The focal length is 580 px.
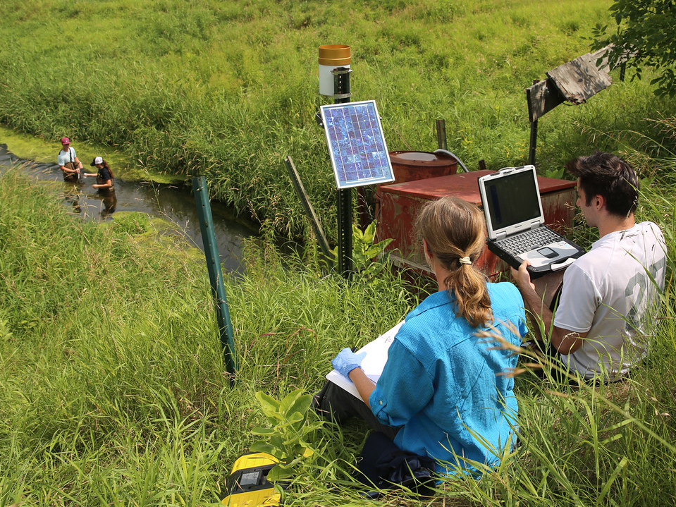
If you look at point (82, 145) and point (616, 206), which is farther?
point (82, 145)

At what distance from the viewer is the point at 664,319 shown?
179 centimetres

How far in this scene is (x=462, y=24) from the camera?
12.3 m

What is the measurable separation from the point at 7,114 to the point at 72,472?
1297 centimetres

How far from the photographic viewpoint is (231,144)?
9284 millimetres

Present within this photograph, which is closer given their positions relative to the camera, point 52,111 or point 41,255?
point 41,255

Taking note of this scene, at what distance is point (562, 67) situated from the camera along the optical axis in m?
4.18

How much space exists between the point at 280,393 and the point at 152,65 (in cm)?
1254

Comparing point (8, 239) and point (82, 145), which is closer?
point (8, 239)

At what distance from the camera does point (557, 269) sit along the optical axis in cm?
277

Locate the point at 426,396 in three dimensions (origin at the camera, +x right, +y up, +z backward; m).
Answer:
(0.28, -0.45, -1.82)

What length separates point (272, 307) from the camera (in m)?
3.24

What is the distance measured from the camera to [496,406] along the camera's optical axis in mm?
1964

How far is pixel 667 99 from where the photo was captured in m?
6.81

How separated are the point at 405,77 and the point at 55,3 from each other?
14.6m

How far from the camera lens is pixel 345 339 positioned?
3.18 meters

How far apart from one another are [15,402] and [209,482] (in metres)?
1.50

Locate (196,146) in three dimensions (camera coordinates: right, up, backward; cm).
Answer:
(-237, 179, -976)

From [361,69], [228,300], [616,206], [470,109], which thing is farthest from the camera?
[361,69]

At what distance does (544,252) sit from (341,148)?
1403mm

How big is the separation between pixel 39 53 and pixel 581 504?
1745 centimetres

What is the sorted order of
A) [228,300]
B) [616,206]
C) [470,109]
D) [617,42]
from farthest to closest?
[470,109] > [617,42] > [228,300] > [616,206]

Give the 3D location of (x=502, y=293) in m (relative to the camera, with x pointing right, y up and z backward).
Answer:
(0.55, -0.13, -1.93)
